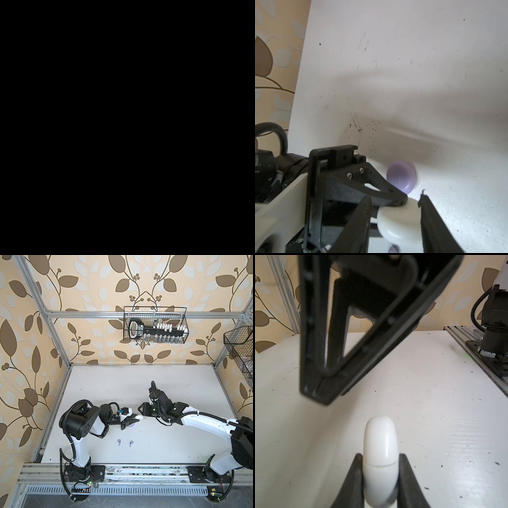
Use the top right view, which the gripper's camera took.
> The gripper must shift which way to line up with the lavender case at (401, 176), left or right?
Right.
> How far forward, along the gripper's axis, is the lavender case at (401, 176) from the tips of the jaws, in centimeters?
Approx. 9.5 cm.
